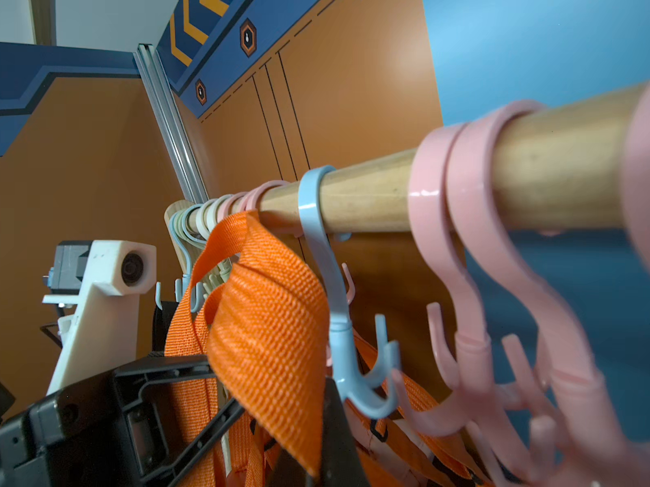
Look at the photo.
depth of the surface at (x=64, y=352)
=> 152 millimeters
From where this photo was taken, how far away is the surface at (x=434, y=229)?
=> 75 millimeters
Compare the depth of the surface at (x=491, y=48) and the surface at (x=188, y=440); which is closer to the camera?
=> the surface at (x=188, y=440)
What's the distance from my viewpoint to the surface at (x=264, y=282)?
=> 91 millimeters
